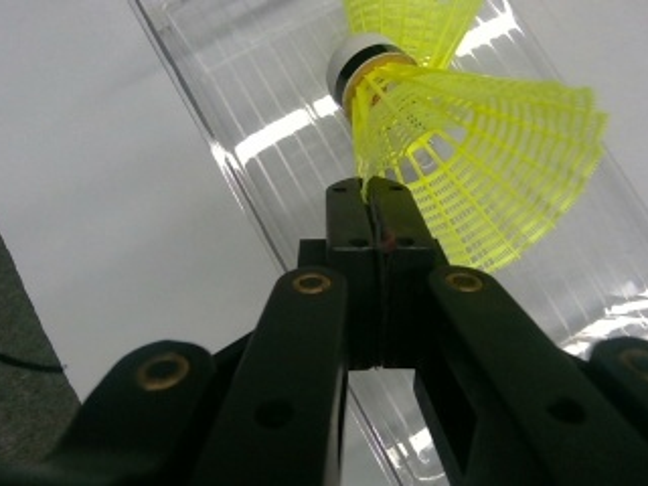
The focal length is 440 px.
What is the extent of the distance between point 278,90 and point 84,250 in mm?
115

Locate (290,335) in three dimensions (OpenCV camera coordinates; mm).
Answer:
(-5, 14, 68)

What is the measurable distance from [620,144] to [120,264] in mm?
238

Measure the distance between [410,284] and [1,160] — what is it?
212 millimetres

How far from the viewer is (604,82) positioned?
205 mm

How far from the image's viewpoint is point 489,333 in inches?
2.62

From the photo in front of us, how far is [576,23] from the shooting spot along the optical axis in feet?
0.68

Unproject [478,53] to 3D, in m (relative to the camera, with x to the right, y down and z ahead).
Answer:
(0.074, -0.091, 0.208)

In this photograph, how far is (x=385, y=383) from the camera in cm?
19.1

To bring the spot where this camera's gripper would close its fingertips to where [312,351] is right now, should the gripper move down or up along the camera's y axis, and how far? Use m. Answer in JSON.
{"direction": "down", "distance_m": 0.020}

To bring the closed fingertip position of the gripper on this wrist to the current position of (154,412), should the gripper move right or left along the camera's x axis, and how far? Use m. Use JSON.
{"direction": "left", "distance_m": 0.030}

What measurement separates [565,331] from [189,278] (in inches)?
6.69

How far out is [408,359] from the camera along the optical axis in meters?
0.09

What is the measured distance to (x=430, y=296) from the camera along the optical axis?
0.260 ft

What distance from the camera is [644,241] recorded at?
19.5 centimetres

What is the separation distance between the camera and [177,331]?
0.20 metres

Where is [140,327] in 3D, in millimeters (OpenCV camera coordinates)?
(-81, 37, 197)

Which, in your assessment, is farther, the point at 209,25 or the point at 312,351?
the point at 209,25

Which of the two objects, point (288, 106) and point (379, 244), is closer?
point (379, 244)

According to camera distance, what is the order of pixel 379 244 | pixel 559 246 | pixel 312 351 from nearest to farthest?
pixel 312 351, pixel 379 244, pixel 559 246

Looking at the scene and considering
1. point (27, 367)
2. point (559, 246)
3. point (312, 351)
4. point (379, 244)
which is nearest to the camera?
point (312, 351)

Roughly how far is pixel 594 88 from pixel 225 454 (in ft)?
0.76

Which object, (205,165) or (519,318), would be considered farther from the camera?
(205,165)

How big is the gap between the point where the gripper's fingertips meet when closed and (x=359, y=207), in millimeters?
4

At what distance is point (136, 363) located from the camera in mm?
63

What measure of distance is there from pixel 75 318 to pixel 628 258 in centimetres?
25.1

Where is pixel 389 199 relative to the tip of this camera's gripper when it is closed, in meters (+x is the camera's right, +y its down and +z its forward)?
(0.008, -0.006, 0.003)
